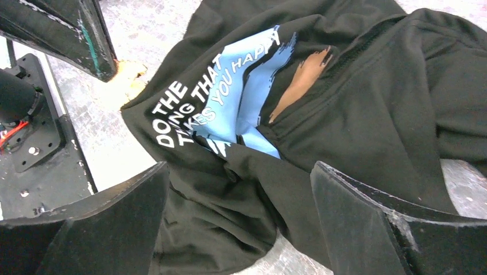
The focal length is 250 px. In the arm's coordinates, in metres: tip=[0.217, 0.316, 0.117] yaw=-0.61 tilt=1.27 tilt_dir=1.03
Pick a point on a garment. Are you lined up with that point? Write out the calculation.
Garment: pixel (344, 103)
Going straight down, the gripper lands at: (257, 187)
Gap right in the image ≈ 0.084 m
Gap up in the image ≈ 0.079 m
Image right, in the arm's axes = (cos(yaw), sin(yaw)) = (cos(-0.61), sin(-0.61)) = (0.820, -0.573)
Image up, in the arm's axes = (-sin(yaw), cos(yaw)) = (0.573, 0.820)
Move = gap right * image right + gap up * image up = 0.084 * (0.820, -0.573) + 0.079 * (0.573, 0.820) = (0.114, 0.017) m
Goal = tip + move = (0.217, 0.316) + (0.114, 0.017) = (0.331, 0.333) m
Length of the move = sqrt(0.114^2 + 0.017^2) = 0.115 m
Lined up (within 0.02 m)? 0.115 >= 0.02, so no
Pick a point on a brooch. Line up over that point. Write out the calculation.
Brooch: pixel (131, 74)
Going straight down, the gripper lands at: (257, 187)
Gap right in the image ≈ -0.078 m
Gap up in the image ≈ 0.070 m
Image right, in the arm's axes = (cos(yaw), sin(yaw)) = (cos(-0.61), sin(-0.61)) = (0.820, -0.573)
Image up, in the arm's axes = (-sin(yaw), cos(yaw)) = (0.573, 0.820)
Move = gap right * image right + gap up * image up = -0.078 * (0.820, -0.573) + 0.070 * (0.573, 0.820) = (-0.024, 0.102) m
Goal = tip + move = (0.217, 0.316) + (-0.024, 0.102) = (0.193, 0.418) m
Length of the move = sqrt((-0.024)^2 + 0.102^2) = 0.105 m
Lined up before moving (within 0.02 m)? 0.105 >= 0.02, so no
